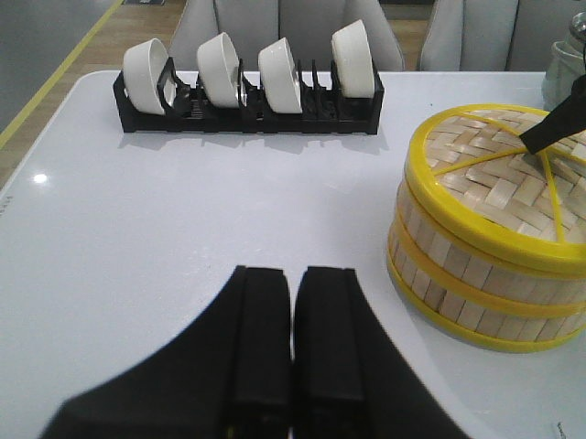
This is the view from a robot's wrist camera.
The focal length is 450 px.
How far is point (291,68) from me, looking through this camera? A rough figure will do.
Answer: The camera is 668 mm from point (291,68).
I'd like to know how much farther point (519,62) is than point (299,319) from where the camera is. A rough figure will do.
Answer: 958 mm behind.
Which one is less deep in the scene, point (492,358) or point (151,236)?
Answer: Point (492,358) is in front.
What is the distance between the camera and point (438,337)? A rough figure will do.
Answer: Approximately 441 mm.
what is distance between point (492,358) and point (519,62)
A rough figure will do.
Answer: It's about 857 mm.
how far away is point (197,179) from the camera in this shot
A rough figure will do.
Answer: Maybe 620 mm.
